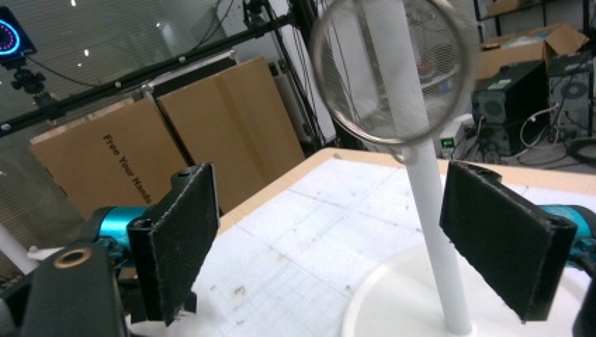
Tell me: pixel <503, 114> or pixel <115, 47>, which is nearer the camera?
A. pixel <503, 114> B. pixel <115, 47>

A

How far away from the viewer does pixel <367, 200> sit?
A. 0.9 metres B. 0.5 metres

B

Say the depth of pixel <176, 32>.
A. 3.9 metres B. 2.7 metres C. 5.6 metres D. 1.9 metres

B

